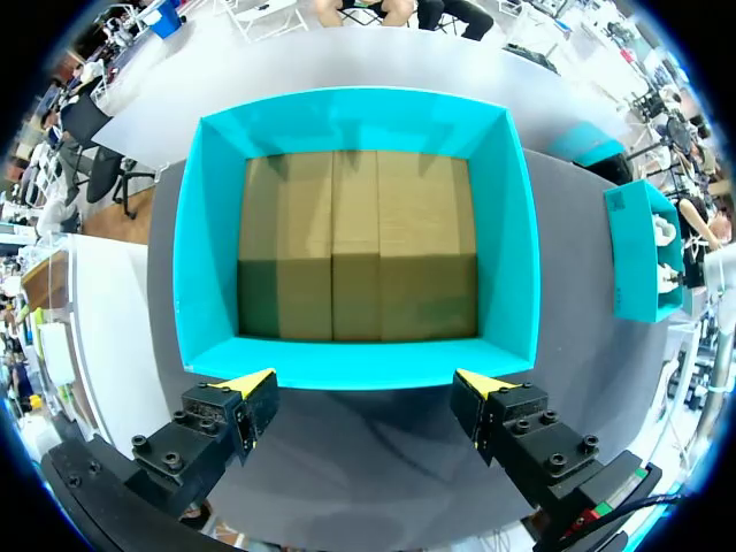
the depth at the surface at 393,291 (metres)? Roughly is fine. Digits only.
0.33
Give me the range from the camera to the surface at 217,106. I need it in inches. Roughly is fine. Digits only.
24
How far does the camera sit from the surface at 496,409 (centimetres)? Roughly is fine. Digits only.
6
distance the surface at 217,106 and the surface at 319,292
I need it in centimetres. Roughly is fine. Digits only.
90
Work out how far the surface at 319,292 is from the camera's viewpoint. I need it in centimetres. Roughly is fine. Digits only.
33
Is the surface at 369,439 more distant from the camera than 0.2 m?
yes
